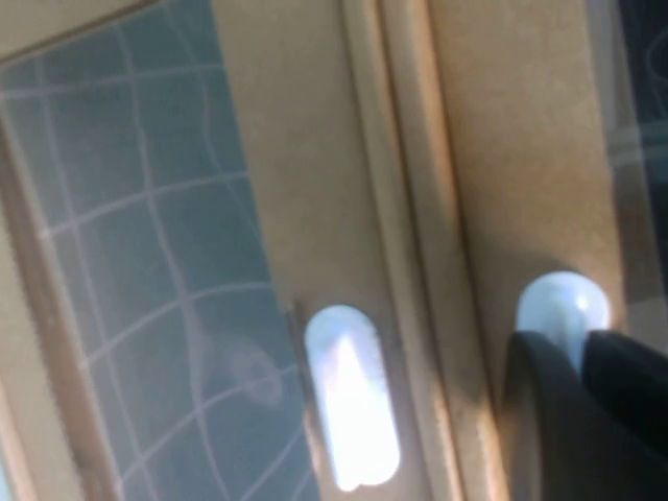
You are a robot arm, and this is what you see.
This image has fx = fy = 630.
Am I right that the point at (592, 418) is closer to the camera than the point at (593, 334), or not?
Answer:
yes
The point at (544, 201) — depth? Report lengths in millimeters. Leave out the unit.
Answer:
114
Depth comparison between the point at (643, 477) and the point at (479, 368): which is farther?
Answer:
point at (479, 368)
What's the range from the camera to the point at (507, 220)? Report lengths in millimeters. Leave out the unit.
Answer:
117
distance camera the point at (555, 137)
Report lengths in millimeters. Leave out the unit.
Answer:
112
